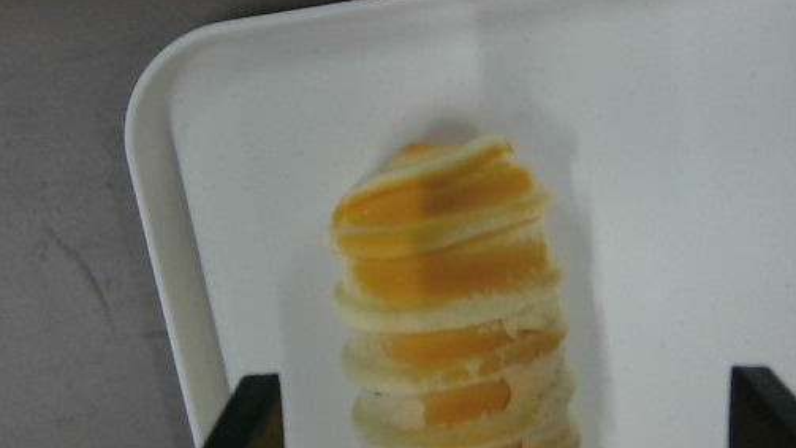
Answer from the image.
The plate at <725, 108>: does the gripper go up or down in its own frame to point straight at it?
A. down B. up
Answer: B. up
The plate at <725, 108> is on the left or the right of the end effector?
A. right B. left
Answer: A. right
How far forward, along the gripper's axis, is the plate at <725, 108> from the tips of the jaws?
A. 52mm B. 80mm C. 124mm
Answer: B. 80mm
